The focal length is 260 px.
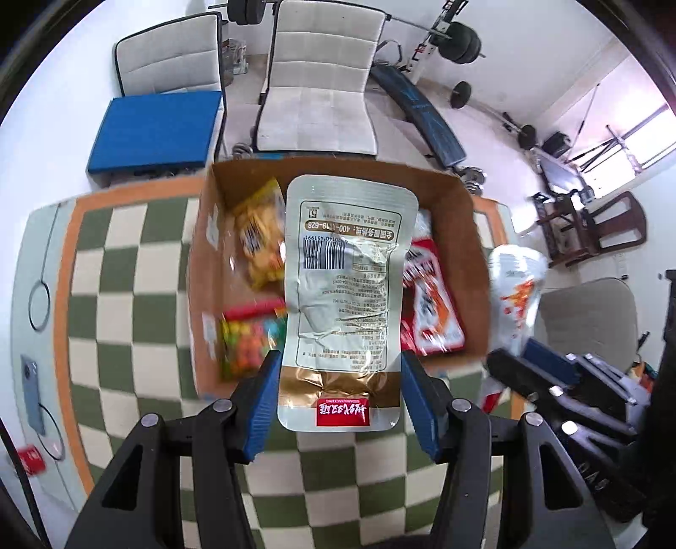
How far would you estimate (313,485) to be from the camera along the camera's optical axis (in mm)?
281

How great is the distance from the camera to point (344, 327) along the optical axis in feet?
0.353

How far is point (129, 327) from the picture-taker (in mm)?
275

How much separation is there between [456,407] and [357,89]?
1.124 metres

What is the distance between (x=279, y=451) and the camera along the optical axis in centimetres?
28.4

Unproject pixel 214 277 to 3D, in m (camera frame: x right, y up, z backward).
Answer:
(-0.144, 0.011, -0.280)

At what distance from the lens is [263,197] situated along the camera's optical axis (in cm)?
29.1

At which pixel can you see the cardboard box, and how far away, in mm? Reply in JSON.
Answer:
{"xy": [475, 254], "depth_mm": 292}

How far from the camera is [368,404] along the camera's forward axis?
106 millimetres

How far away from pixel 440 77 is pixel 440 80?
0.031 m

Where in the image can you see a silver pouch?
(344, 270)

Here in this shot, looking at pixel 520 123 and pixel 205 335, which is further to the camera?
pixel 520 123

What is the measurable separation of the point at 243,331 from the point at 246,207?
155mm

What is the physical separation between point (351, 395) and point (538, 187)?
2559 mm

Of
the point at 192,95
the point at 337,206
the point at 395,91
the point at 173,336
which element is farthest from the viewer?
the point at 395,91

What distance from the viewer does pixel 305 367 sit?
0.113 meters

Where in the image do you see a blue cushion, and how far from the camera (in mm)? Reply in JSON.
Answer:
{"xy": [156, 131], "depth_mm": 528}

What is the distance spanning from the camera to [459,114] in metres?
1.623

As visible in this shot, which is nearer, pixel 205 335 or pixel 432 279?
pixel 205 335

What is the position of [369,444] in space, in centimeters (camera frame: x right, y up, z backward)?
(4.3, -21.8, -31.1)
